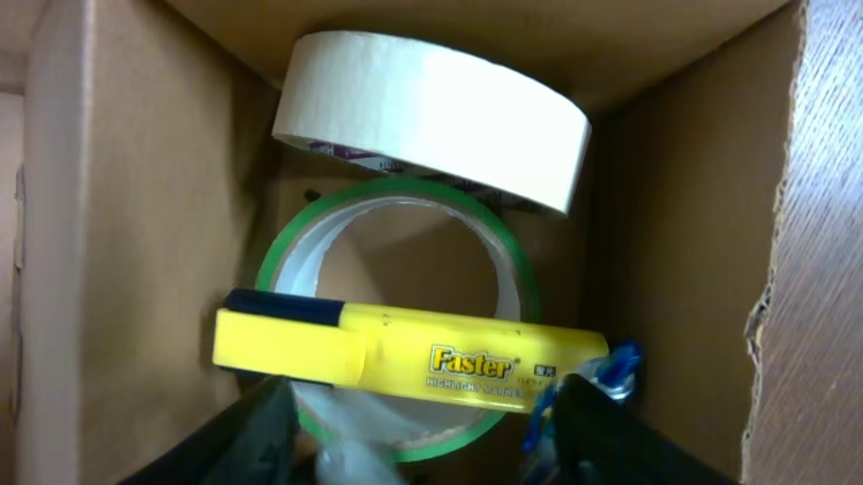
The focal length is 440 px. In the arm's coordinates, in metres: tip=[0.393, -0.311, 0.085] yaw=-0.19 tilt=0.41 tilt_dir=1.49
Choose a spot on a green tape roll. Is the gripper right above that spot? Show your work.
Green tape roll: at (301, 244)
Spot straight below the gripper: (433, 365)
Offset right in the image ~ -0.044 m
Offset up in the image ~ 0.031 m
Image right, in the arm's axes = (cos(yaw), sin(yaw)) = (cos(-0.19), sin(-0.19)) = (0.982, -0.189)
Image up, in the arm's axes = (-sin(yaw), cos(yaw)) = (0.189, 0.982)
Move = offset right * image right + offset up * image up = -0.044 * (0.982, -0.189) + 0.031 * (0.189, 0.982) = (-0.037, 0.039) m
Goal = tip + move = (0.393, -0.311) + (-0.037, 0.039) = (0.356, -0.272) m
Distance to move = sqrt((-0.037)**2 + 0.039**2) = 0.054 m
Lined up (within 0.02 m)? 0.054 >= 0.02, so no
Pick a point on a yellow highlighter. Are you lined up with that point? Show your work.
Yellow highlighter: at (480, 363)
Spot straight below the gripper: (433, 365)
Offset right in the image ~ 0.012 m
Offset up in the image ~ 0.001 m
Image right, in the arm's axes = (cos(yaw), sin(yaw)) = (cos(-0.19), sin(-0.19)) = (0.982, -0.189)
Image up, in the arm's axes = (-sin(yaw), cos(yaw)) = (0.189, 0.982)
Move = offset right * image right + offset up * image up = 0.012 * (0.982, -0.189) + 0.001 * (0.189, 0.982) = (0.012, -0.001) m
Goal = tip + move = (0.393, -0.311) + (0.012, -0.001) = (0.405, -0.312) m
Distance to move = sqrt(0.012**2 + (-0.001)**2) = 0.012 m
Lined up (within 0.02 m)? 0.012 < 0.02, so yes
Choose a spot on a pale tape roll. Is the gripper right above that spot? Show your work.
Pale tape roll: at (387, 94)
Spot straight below the gripper: (433, 365)
Offset right in the image ~ -0.010 m
Offset up in the image ~ 0.065 m
Image right, in the arm's axes = (cos(yaw), sin(yaw)) = (cos(-0.19), sin(-0.19)) = (0.982, -0.189)
Image up, in the arm's axes = (-sin(yaw), cos(yaw)) = (0.189, 0.982)
Move = offset right * image right + offset up * image up = -0.010 * (0.982, -0.189) + 0.065 * (0.189, 0.982) = (0.002, 0.066) m
Goal = tip + move = (0.393, -0.311) + (0.002, 0.066) = (0.395, -0.245) m
Distance to move = sqrt(0.002**2 + 0.066**2) = 0.066 m
Lined up (within 0.02 m)? 0.066 >= 0.02, so no
